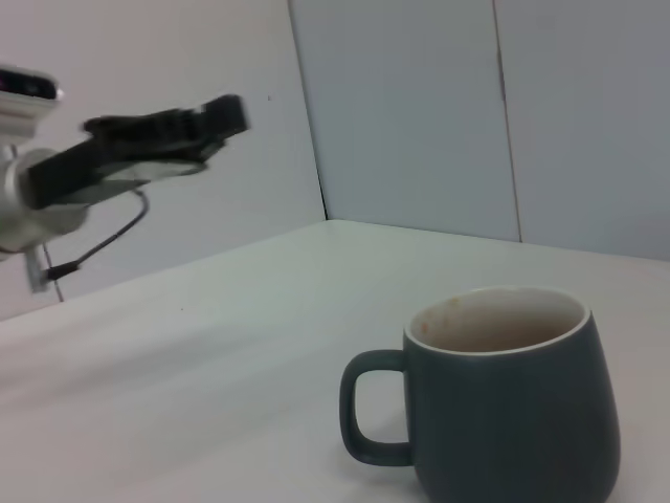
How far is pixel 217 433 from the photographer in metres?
0.410

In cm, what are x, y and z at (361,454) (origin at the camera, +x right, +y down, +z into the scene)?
(0.9, 9.8, 31.0)

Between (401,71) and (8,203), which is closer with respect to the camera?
(8,203)

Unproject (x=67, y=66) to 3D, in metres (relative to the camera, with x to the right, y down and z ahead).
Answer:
(-0.332, -0.226, 0.775)

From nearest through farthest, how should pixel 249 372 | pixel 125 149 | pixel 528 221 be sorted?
pixel 125 149 → pixel 249 372 → pixel 528 221

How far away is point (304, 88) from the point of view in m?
0.954

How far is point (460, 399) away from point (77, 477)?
25.7 cm

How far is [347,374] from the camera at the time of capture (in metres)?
0.303

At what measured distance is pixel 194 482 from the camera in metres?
0.359

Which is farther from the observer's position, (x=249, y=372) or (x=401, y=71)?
(x=401, y=71)

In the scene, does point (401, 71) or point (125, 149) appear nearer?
point (125, 149)

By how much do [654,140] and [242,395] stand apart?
39.2 cm

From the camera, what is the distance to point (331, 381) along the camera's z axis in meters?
0.453

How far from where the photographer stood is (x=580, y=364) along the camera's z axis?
257 millimetres

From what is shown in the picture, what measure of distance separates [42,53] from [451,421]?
0.705 m

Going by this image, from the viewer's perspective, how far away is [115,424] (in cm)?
44.9

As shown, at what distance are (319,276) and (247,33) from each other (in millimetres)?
393

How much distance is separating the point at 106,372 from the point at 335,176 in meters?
0.496

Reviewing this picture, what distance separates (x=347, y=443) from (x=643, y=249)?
0.386 m

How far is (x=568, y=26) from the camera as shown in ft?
1.855

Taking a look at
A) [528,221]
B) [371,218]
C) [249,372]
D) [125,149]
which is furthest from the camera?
[371,218]

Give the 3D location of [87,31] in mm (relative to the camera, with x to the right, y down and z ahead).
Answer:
(-311, -270, 782)

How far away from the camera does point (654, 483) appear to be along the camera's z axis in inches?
11.45
